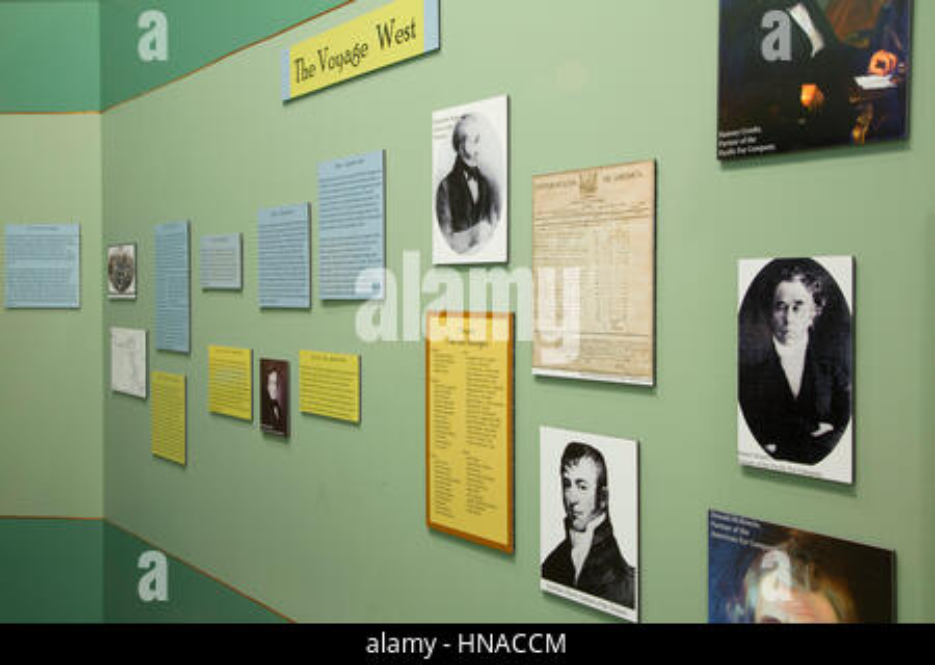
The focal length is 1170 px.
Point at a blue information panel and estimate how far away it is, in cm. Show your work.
Pixel: (352, 227)
Edges: (350, 298), (354, 156)
Apparent span = √((354 - 350)² + (298 - 156)²) = 142 px
Actual span ≈ 32.4 cm
Distance from the camera = focal length · actual span / apparent span = 1170 · 32.4 / 142 = 267.0 cm
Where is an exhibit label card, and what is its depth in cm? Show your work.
Pixel: (470, 427)
Edges: (466, 312), (474, 541)
Apparent span = √((474 - 466)² + (541 - 312)²) = 229 px
Actual span ≈ 47.0 cm
Distance from the camera = focal length · actual span / apparent span = 1170 · 47.0 / 229 = 240.1 cm
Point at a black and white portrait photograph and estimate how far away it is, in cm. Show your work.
Pixel: (796, 366)
Edges: (794, 258), (800, 474)
Apparent span = √((800 - 794)² + (474 - 258)²) = 216 px
Actual span ≈ 35.7 cm
Distance from the camera = focal length · actual span / apparent span = 1170 · 35.7 / 216 = 193.4 cm
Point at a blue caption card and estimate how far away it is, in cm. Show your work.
Pixel: (173, 287)
Edges: (173, 223), (173, 350)
Apparent span = 350 - 223 = 127 px
Actual span ≈ 37.4 cm
Distance from the camera = focal length · actual span / apparent span = 1170 · 37.4 / 127 = 344.6 cm
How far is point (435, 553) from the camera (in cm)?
251.7
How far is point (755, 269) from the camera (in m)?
1.968
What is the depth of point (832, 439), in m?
1.906
